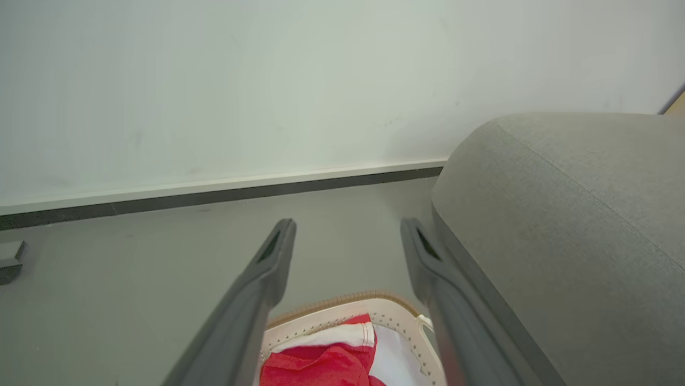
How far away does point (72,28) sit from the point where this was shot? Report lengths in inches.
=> 14.6 in
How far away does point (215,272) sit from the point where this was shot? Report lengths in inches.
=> 21.4 in
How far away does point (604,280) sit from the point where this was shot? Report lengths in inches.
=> 12.8 in
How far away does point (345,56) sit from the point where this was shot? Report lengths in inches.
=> 21.3 in
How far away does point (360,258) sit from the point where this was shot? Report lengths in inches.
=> 24.6 in
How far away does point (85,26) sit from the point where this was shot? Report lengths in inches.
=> 14.7 in
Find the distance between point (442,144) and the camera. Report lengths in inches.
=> 32.4 in
